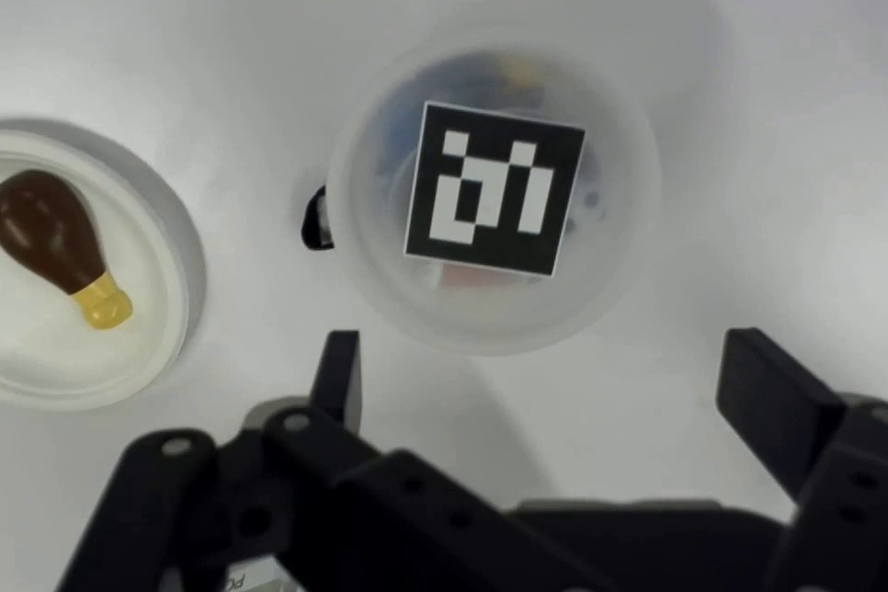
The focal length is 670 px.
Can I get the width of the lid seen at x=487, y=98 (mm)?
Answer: About 121 millimeters.
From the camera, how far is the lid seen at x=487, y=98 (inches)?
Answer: About 9.3 inches.
